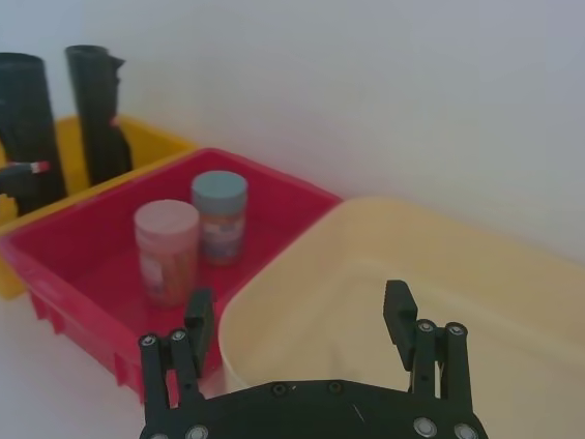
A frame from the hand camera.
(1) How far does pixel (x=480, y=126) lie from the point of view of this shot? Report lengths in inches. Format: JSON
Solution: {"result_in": 13.1}
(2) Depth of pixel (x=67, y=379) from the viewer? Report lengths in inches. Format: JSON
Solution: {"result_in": 11.1}
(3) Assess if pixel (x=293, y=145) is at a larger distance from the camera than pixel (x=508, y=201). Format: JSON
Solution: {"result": true}
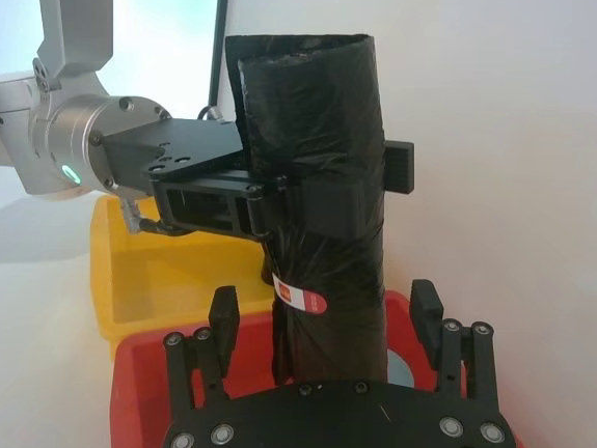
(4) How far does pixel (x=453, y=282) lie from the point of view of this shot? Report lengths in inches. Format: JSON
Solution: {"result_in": 14.1}
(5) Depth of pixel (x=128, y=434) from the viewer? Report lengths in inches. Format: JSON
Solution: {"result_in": 9.1}
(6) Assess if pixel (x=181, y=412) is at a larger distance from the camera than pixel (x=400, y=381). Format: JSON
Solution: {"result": false}
